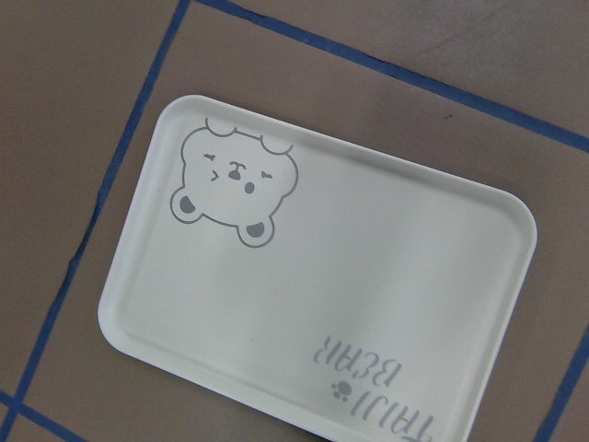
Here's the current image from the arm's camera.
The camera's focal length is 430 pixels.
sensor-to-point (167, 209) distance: 0.360 metres
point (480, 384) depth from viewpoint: 0.319 metres
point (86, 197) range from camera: 0.374 metres
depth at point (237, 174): 0.353 metres
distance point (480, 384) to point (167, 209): 0.283 metres
